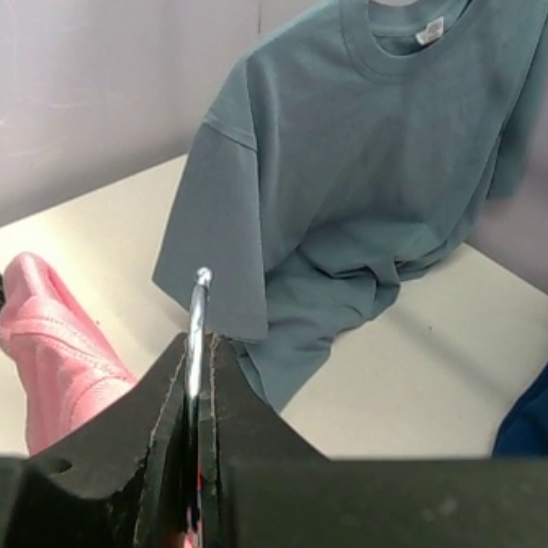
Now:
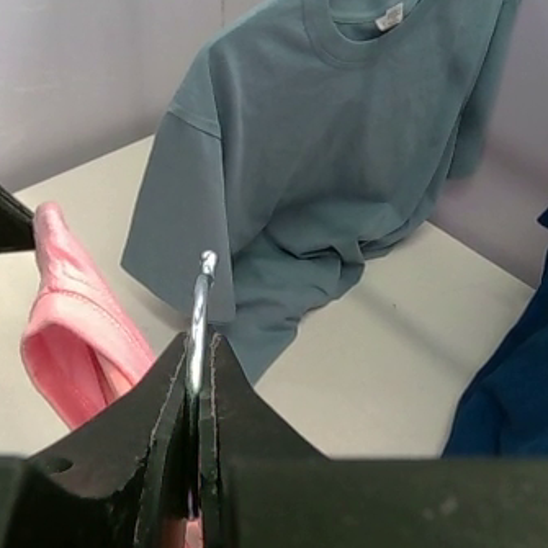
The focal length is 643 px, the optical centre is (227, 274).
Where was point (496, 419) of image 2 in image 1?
[539, 447]
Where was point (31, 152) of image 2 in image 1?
[67, 169]
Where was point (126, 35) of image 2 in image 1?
[163, 54]
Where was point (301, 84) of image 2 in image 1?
[339, 98]
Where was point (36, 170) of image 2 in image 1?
[70, 186]
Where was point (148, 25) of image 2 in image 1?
[185, 44]
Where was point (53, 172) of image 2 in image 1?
[87, 189]
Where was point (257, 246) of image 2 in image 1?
[291, 264]
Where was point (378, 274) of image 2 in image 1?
[414, 295]
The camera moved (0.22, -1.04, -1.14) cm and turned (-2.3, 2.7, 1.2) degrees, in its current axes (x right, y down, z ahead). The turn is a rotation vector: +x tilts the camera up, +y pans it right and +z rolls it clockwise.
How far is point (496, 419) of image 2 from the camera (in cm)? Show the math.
In image 1: (539, 447)
Lens distortion: small
Corrected for the turn = (539, 447) rotated by (2.3, -2.7, -1.2) degrees = (503, 410)
Parallax in y = 410 − 419 = -9 px, too small to triangulate
Depth by eye ≈ 63.5 cm
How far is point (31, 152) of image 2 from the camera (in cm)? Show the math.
In image 1: (67, 169)
Lens distortion: small
Corrected for the turn = (67, 169) rotated by (2.3, -2.7, -1.2) degrees = (31, 145)
Parallax in y = 145 − 152 = -7 px, too small to triangulate
Depth by eye ≈ 97.7 cm
